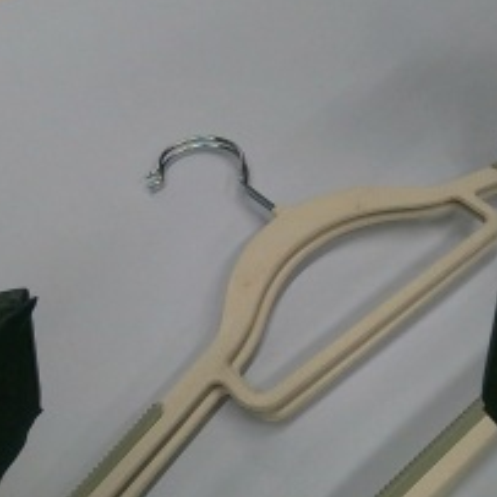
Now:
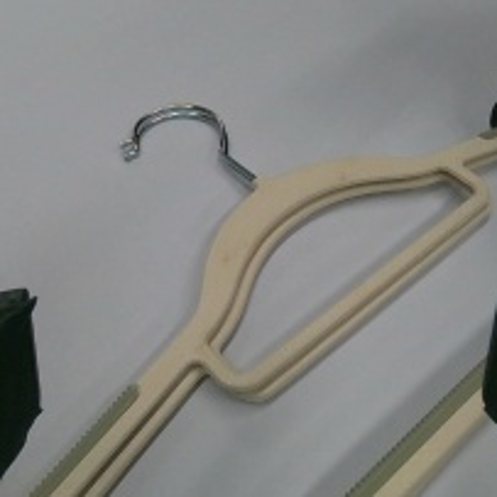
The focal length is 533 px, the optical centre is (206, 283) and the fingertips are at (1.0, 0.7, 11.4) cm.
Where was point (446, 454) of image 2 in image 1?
[459, 473]
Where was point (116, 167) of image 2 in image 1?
[140, 197]
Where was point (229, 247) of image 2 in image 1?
[249, 273]
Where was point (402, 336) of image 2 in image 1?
[415, 358]
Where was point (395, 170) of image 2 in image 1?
[409, 199]
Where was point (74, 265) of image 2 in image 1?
[99, 289]
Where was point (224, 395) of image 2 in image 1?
[244, 414]
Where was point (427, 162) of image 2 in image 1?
[440, 192]
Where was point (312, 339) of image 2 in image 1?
[328, 361]
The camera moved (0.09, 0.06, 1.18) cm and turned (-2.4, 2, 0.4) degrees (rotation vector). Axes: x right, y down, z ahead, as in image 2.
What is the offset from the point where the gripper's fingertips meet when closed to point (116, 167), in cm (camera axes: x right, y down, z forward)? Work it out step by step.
Same point in image 1: (140, 197)
Lens distortion: small
Without the rotation = (140, 197) rotated by (2.4, -2, -0.4) degrees = (120, 174)
Parallax in y = 174 − 167 = 7 px, too small to triangulate
Estimated depth ≈ 26.0 cm
Right of the camera = (x − centre x) × depth / focal length = (116 − 206) × 26.0 / 533 = -4.4 cm
Down from the camera = (y − centre y) × depth / focal length = (167 − 283) × 26.0 / 533 = -5.7 cm
Offset = (right, down, depth) − fingertips = (-4.4, -5.7, 26.0) − (1.0, 0.7, 11.4) = (-5.4, -6.4, 14.6) cm
Between the fingers? no
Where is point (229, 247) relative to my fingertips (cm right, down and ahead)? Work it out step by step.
Same point in image 1: (249, 273)
Lens distortion: small
Without the rotation = (249, 273) rotated by (2.4, -2, -0.4) degrees = (230, 250)
Parallax in y = 250 − 247 = 3 px, too small to triangulate
Estimated depth ≈ 22.5 cm
Right of the camera = (x − centre x) × depth / focal length = (229 − 206) × 22.5 / 533 = 1.0 cm
Down from the camera = (y − centre y) × depth / focal length = (247 − 283) × 22.5 / 533 = -1.5 cm
Offset = (right, down, depth) − fingertips = (1.0, -1.5, 22.5) − (1.0, 0.7, 11.4) = (0.0, -2.2, 11.1) cm
Between the fingers? no
